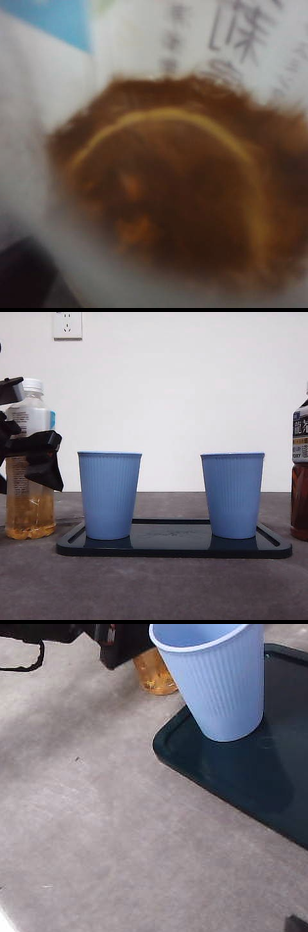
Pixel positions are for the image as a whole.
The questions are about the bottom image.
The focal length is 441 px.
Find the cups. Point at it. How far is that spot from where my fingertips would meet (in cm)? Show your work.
Where the fingertips would meet: at (134, 931), depth: about 12.3 cm
Cups: at (214, 665), depth: about 31.2 cm
Forward = object depth - fingertip depth = 31.2 - 12.3 = 18.9 cm
Right of the fingertips: about 5.7 cm
Down from the fingertips: about -14.3 cm
Total distance = sqrt(forward^2 + right^2 + down^2) = sqrt(18.9^2 + 5.7^2 + (-14.3)^2) = 24.4 cm
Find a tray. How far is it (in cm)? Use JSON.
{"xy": [300, 798], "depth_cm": 33.0}
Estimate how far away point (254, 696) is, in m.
0.352
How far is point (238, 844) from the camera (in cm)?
33.2
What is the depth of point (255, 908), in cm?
30.0
